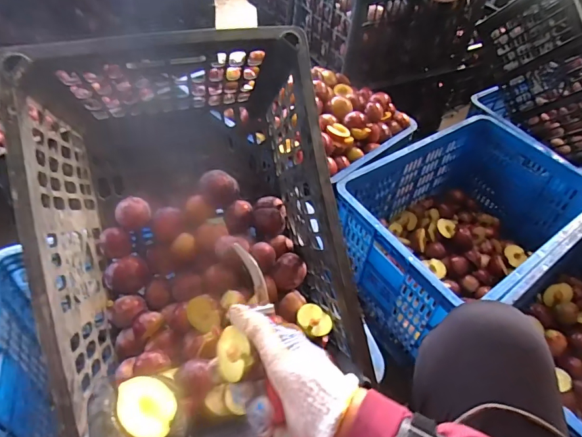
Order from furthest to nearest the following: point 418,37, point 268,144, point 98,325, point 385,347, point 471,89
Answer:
point 471,89, point 418,37, point 385,347, point 268,144, point 98,325

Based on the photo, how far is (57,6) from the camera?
100.1cm

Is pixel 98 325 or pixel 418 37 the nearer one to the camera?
pixel 98 325

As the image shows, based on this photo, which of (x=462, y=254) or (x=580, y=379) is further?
(x=462, y=254)

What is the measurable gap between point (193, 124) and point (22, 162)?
33.0 cm

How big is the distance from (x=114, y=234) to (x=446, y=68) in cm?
111.1

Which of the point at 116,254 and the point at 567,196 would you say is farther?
the point at 567,196

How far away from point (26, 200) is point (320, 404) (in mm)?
357

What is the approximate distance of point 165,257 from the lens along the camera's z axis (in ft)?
2.31

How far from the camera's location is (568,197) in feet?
3.07

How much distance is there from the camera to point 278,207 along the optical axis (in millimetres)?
711

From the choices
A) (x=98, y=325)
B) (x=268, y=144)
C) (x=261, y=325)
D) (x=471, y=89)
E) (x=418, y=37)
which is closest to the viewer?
(x=261, y=325)

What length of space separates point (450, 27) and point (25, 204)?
3.768 ft

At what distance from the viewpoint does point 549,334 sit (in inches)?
32.99

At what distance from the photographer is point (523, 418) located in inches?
15.92

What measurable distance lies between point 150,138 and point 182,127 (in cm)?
5.9

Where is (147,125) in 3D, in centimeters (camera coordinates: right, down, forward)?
(-25.1, -16.4, 72.5)

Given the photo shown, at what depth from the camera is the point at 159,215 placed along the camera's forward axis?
2.240ft

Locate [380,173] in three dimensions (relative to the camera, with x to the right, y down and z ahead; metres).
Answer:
(0.208, -0.106, 0.929)

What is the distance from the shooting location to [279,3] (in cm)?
127.9

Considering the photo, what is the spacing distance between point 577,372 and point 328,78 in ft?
2.73

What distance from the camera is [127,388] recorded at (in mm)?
342

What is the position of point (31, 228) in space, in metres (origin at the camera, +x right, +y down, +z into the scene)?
(-0.267, 0.009, 0.441)
